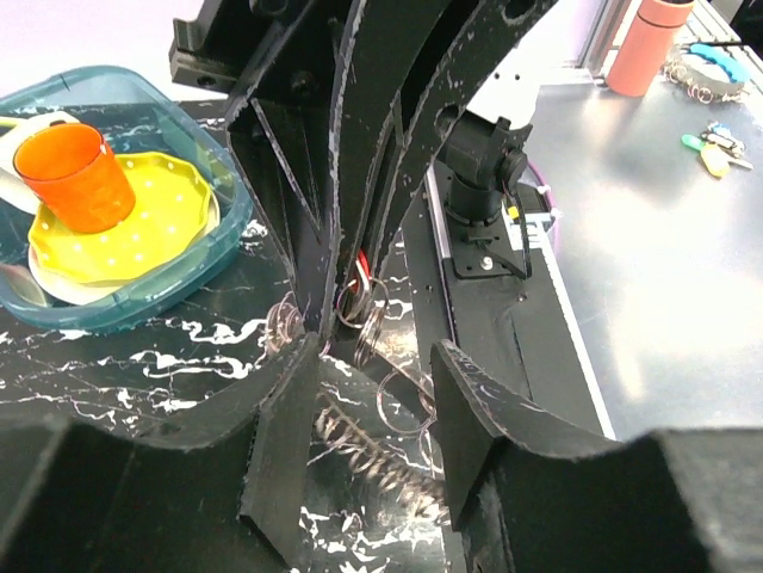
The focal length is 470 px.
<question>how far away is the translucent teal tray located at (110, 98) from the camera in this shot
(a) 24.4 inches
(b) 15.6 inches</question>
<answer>a</answer>
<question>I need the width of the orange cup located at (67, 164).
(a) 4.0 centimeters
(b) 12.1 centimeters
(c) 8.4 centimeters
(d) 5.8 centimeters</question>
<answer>c</answer>
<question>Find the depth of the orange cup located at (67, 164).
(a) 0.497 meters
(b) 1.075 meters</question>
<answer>a</answer>
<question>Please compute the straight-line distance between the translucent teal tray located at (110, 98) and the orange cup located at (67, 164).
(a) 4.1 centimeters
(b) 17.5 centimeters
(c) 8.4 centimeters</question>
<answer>b</answer>
